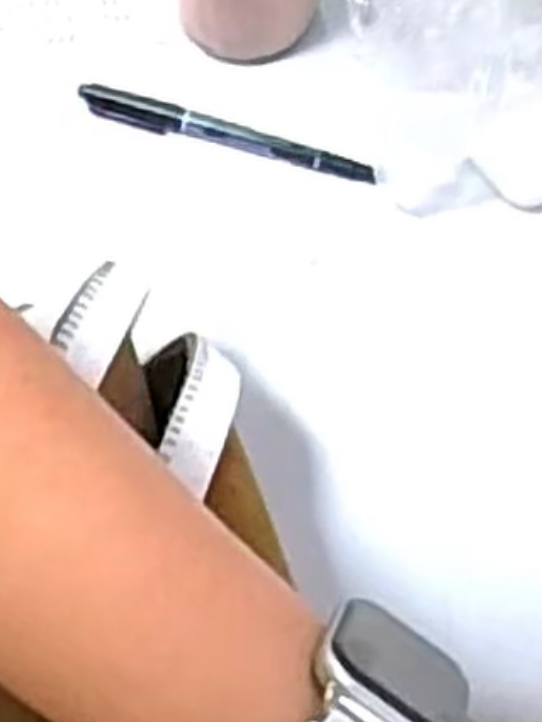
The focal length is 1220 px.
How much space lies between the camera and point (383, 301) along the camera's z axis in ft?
1.682

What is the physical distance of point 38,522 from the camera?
27.7 centimetres

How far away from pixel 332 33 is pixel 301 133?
0.225 feet

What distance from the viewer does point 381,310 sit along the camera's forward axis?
1.678 feet

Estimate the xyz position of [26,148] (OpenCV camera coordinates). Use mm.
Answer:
(-111, -97, 559)

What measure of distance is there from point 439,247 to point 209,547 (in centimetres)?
25.9

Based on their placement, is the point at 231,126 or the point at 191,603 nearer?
the point at 191,603

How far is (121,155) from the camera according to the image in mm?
553

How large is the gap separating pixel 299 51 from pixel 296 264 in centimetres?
11.1

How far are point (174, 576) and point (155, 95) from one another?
0.314 m

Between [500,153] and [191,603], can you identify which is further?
[500,153]

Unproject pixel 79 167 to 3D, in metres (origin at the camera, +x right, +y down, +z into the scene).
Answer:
(-0.087, -0.088, 0.555)

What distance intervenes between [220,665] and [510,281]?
28.2 centimetres

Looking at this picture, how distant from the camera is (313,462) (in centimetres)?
48.7

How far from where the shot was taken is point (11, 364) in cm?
28.9

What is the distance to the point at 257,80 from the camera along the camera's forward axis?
54.7 cm

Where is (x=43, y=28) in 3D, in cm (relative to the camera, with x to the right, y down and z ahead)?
(-10.6, -15.6, 56.9)

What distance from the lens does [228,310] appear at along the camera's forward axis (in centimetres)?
52.4

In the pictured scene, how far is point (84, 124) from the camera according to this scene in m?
0.555

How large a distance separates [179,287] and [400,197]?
10.4 centimetres
